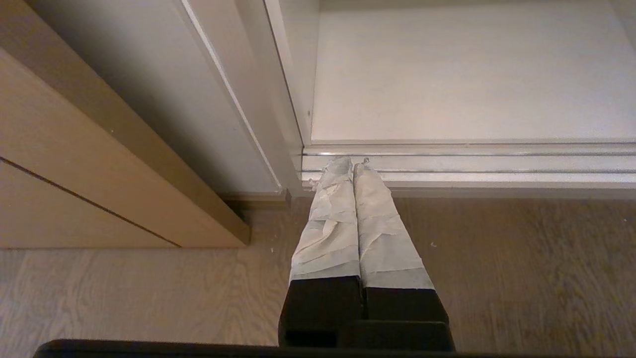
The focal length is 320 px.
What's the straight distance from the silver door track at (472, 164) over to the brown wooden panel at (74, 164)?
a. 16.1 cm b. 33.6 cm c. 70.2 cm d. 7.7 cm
c.
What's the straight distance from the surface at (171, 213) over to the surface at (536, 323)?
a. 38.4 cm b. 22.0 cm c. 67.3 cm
c.
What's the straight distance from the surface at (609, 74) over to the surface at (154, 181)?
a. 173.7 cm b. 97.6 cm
b.
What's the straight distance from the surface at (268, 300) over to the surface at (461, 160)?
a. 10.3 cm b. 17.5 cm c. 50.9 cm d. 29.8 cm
c.
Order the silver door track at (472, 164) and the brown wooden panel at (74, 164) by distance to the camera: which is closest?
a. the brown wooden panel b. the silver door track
a.
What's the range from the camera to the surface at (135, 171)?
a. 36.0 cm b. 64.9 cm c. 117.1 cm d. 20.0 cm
a.
